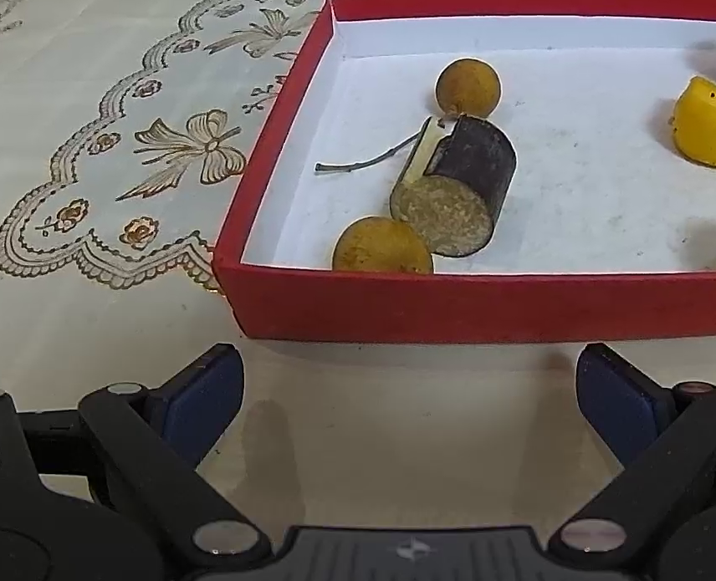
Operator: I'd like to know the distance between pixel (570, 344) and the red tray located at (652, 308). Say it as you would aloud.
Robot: three centimetres
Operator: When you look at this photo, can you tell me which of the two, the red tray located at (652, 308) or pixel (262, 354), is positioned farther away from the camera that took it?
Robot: pixel (262, 354)
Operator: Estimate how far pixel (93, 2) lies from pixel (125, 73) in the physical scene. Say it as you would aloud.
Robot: eighteen centimetres
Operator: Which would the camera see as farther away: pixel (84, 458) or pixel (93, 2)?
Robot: pixel (93, 2)
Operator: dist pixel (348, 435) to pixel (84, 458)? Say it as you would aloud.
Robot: nine centimetres
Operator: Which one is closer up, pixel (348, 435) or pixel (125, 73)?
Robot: pixel (348, 435)
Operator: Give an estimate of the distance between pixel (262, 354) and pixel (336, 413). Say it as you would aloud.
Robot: three centimetres
